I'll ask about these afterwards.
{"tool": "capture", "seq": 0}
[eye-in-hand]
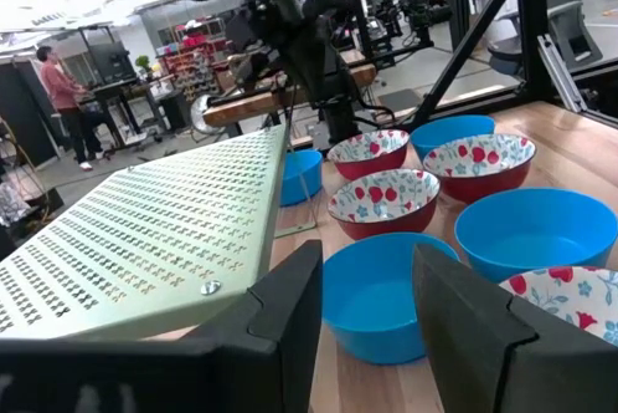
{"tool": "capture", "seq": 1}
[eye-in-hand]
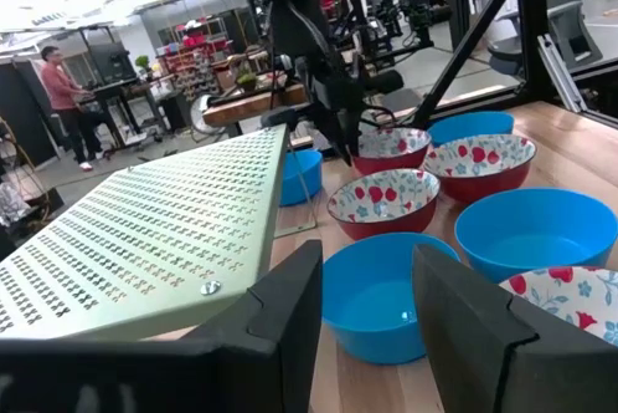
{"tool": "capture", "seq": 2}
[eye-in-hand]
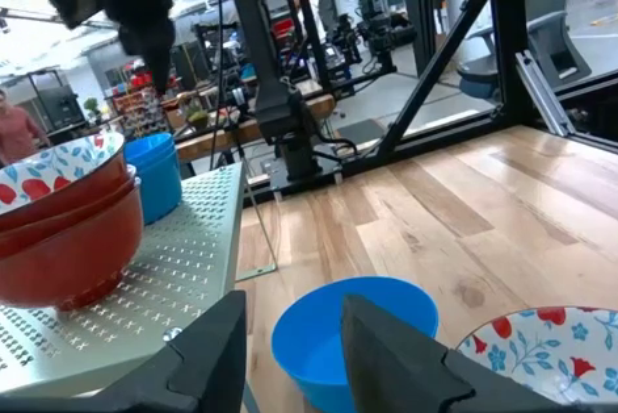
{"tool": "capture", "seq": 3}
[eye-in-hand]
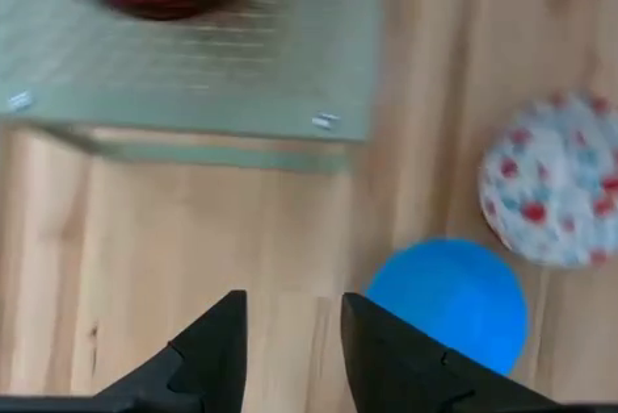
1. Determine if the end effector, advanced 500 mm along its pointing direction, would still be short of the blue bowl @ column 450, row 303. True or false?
False.
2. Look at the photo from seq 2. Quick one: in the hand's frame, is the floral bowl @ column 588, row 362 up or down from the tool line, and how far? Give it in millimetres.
Down by 89 mm.
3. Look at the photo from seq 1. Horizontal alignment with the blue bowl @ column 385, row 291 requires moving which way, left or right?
Right.
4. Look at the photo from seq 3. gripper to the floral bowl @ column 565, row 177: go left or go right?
Right.
